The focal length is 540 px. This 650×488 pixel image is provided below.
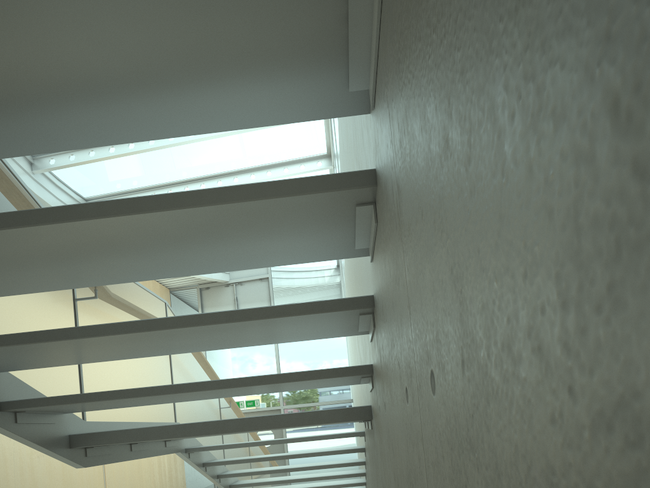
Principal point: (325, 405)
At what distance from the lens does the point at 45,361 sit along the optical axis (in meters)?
2.02

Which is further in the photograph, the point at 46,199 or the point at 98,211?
the point at 46,199

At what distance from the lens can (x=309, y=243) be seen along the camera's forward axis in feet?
4.82

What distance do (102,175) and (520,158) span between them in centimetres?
1009

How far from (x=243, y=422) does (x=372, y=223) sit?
59.8 inches

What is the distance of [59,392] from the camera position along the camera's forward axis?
2.68m

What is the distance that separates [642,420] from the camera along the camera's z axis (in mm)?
195

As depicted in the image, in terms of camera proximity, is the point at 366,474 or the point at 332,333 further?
the point at 366,474

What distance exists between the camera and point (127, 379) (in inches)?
139

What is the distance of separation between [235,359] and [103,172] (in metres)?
6.47

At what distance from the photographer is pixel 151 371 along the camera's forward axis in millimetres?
3979

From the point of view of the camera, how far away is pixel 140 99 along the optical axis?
104cm

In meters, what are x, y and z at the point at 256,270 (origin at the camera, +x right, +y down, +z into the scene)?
(-1.88, -3.68, 14.70)

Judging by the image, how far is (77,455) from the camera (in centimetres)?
275

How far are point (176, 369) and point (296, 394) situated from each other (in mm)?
9973

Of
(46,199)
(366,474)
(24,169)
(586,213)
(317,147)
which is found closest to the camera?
(586,213)

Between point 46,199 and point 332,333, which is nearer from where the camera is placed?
point 332,333

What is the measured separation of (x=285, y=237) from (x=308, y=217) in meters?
0.13

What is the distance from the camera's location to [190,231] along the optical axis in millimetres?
1308

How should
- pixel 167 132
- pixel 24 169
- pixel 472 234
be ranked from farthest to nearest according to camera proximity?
pixel 24 169 → pixel 167 132 → pixel 472 234

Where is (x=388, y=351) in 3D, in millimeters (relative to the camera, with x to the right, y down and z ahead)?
(152, -129, 1297)

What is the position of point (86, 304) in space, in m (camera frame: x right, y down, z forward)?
(-1.35, -0.58, 3.06)

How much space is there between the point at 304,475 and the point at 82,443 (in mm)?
3755
